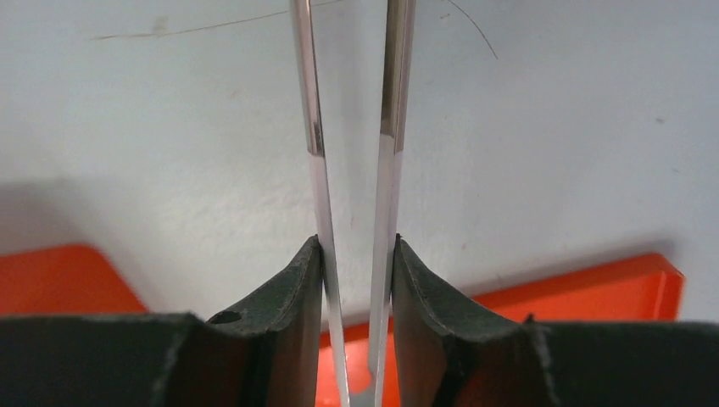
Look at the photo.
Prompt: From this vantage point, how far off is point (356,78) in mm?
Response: 159 mm

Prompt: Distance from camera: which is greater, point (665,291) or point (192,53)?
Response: point (665,291)

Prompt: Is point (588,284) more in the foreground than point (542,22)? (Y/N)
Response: N

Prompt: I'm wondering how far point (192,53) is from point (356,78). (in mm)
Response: 69 mm

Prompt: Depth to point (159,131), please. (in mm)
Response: 170 mm

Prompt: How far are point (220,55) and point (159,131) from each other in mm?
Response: 49 mm

